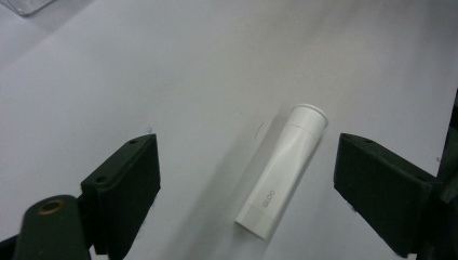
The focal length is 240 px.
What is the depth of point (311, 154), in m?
0.17
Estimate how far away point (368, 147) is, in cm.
8.2
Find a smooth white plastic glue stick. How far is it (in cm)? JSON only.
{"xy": [306, 125], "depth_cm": 15.1}
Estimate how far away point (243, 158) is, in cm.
16.5
